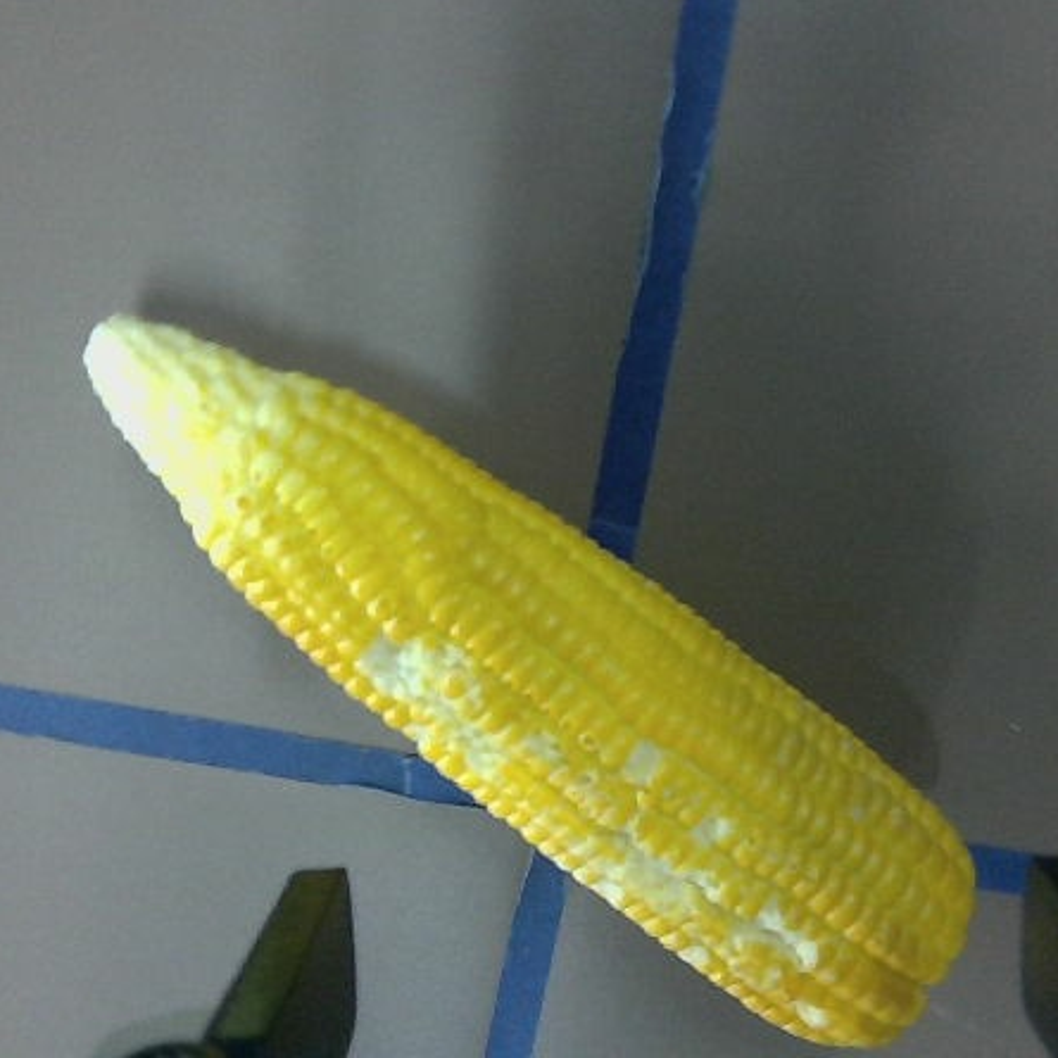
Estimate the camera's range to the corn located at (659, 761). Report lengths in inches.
7.1 in
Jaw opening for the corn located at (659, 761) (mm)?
46 mm
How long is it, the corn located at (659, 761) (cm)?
18.3 cm
